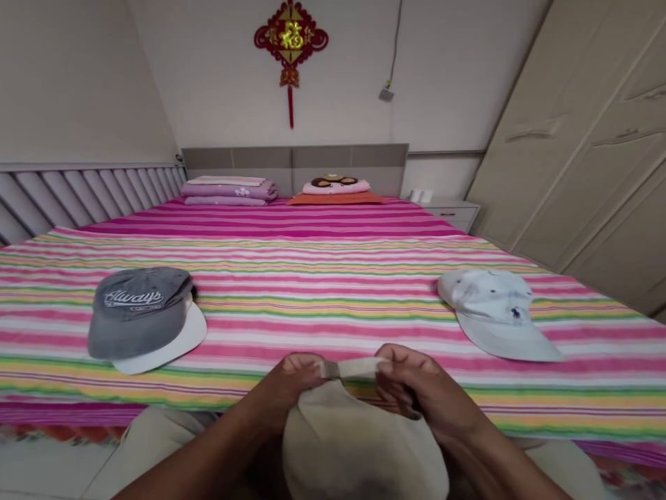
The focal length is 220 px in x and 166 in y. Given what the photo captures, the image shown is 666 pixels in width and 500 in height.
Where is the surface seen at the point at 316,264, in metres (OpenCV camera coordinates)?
(-0.060, 0.064, 0.735)

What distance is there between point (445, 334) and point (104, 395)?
663 millimetres

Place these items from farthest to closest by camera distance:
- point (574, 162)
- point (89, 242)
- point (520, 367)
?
point (574, 162) > point (89, 242) > point (520, 367)

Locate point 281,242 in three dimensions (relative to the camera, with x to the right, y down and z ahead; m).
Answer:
(-0.223, -0.040, 0.911)

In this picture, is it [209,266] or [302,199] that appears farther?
[302,199]

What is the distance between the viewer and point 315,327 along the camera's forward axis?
464mm

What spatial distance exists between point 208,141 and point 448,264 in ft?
7.473

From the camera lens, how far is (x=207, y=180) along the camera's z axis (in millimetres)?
1538

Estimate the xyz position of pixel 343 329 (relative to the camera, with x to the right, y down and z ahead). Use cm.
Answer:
(2.0, 22.3, 46.9)

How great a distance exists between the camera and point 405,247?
35.23 inches

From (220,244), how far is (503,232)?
7.161ft

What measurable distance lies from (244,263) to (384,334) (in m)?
0.509

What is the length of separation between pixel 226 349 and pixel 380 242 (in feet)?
2.437

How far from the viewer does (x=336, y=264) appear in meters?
0.742

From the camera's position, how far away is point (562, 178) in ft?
5.073

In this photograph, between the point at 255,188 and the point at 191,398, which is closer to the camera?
the point at 191,398

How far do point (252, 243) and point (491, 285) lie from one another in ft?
2.574

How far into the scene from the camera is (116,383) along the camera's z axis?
1.090 feet

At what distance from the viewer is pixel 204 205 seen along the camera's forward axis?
5.478 feet

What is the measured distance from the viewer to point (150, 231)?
990 millimetres

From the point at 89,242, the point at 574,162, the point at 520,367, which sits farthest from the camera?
the point at 574,162

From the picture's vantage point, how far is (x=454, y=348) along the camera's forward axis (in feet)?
1.518

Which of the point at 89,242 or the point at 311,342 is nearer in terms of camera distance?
the point at 311,342
